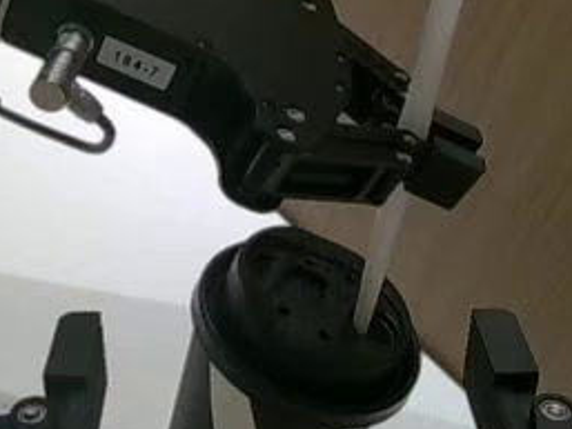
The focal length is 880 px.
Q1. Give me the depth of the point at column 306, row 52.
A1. about 25.2 cm

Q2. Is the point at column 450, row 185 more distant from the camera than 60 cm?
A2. no

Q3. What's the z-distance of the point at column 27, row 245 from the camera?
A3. about 45.7 cm

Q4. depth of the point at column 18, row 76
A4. about 57.4 cm

